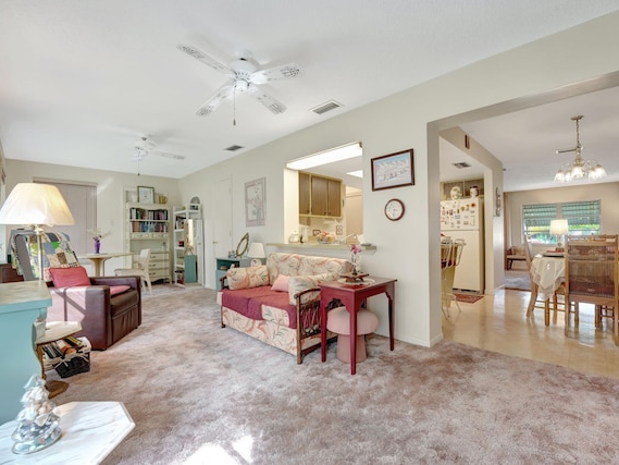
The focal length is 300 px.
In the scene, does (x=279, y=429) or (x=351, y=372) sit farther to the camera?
(x=351, y=372)

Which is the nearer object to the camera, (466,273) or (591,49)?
(591,49)

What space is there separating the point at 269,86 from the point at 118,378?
9.19 feet

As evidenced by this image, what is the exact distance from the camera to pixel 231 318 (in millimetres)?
3459

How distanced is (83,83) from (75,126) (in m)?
1.47

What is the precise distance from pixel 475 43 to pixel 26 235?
4638 mm

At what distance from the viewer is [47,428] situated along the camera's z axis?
95 centimetres

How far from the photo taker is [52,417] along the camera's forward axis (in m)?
0.98

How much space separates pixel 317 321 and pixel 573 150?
5005 millimetres

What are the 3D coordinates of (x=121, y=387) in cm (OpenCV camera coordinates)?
(-137, 113, 223)

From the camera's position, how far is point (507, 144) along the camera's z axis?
4.42m

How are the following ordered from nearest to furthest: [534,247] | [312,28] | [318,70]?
1. [312,28]
2. [318,70]
3. [534,247]

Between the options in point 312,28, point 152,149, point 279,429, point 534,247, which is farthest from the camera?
point 534,247

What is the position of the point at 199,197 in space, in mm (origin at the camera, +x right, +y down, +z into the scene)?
(-2371, -756, 6541)

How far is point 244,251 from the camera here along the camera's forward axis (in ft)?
16.4

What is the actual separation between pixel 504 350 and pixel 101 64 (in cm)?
430

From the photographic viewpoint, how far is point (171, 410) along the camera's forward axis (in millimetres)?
1924

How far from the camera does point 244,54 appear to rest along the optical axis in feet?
7.53

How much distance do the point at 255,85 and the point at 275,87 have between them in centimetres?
36

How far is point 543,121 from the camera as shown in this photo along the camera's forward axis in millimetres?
3504

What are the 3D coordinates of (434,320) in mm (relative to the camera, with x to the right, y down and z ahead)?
(1246, 875, 2869)

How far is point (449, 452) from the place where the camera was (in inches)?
57.5
